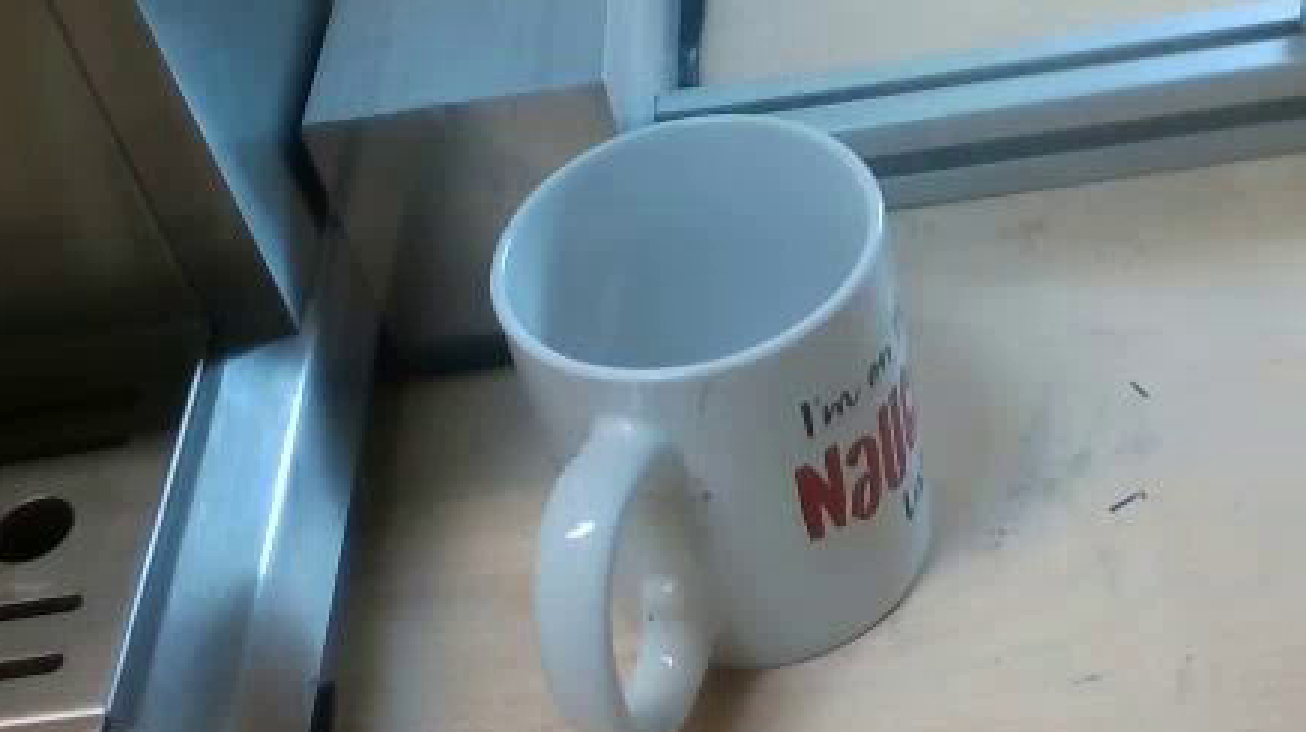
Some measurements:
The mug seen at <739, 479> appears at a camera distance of 0.36 m.
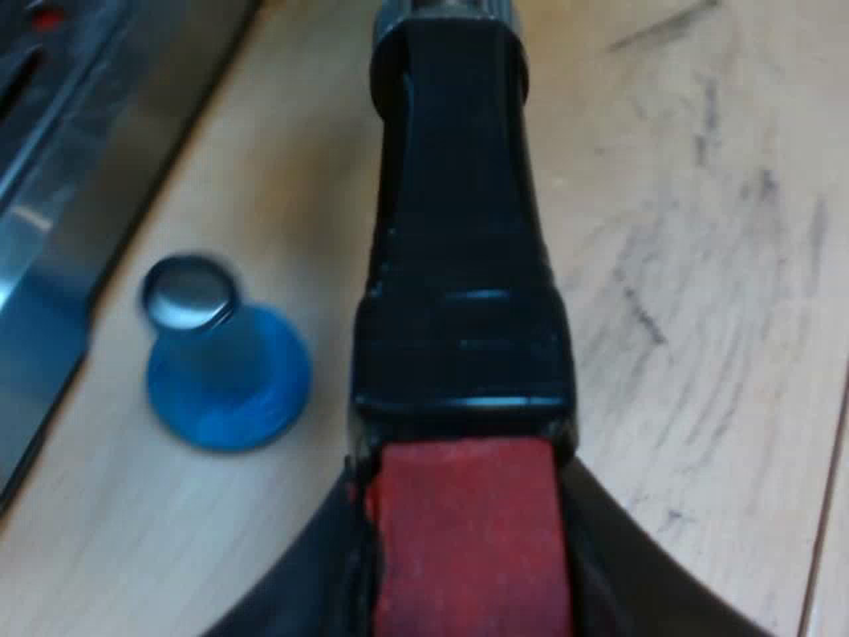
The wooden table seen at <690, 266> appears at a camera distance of 0.29 m.
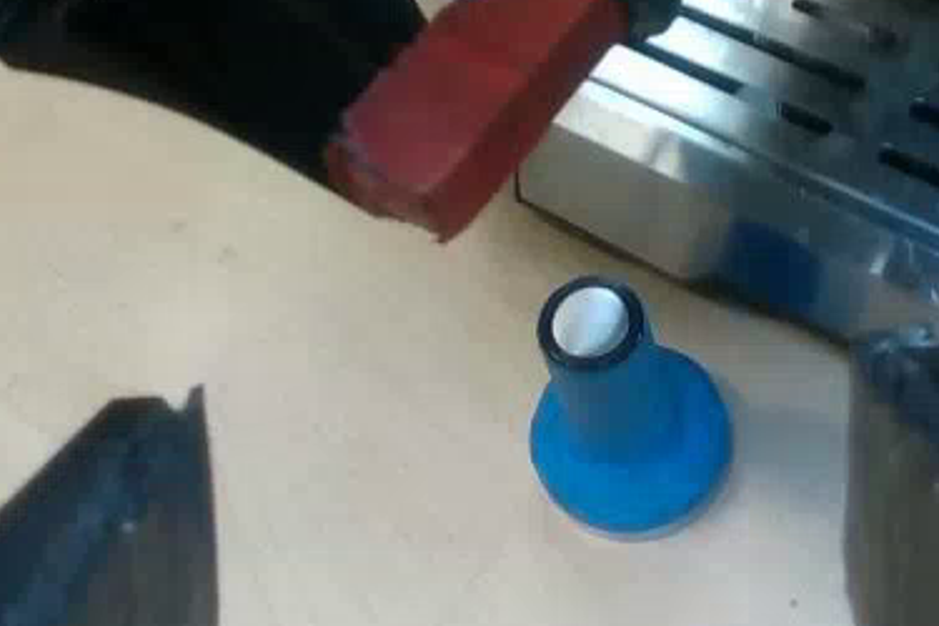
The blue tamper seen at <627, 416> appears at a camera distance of 0.35 m.
